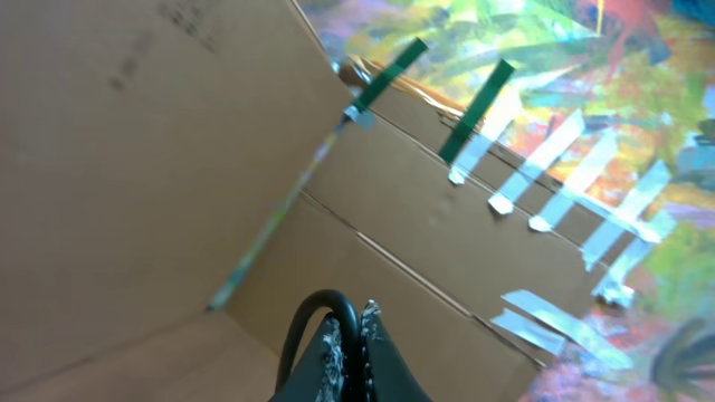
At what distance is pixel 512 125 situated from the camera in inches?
38.58

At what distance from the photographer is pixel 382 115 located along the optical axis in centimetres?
105.5

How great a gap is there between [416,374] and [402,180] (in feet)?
1.758

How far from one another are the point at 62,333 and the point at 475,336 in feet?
2.921

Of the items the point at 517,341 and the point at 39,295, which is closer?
the point at 39,295

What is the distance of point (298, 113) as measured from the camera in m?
0.810

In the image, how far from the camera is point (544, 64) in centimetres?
97.1

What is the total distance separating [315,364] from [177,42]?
491 millimetres

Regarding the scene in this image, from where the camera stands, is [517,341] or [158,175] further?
[517,341]

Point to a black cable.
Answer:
(297, 321)

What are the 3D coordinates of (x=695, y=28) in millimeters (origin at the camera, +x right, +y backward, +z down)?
(844, -905, -434)

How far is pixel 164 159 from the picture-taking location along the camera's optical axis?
547 millimetres

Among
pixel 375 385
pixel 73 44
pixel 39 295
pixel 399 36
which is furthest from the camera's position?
pixel 399 36

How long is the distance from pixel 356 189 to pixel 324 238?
17.2 centimetres

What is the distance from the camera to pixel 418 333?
0.993 metres

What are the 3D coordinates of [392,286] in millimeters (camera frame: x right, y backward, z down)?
(95, -1016, 237)

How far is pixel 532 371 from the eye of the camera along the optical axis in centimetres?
93.0

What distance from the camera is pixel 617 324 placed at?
0.902 meters
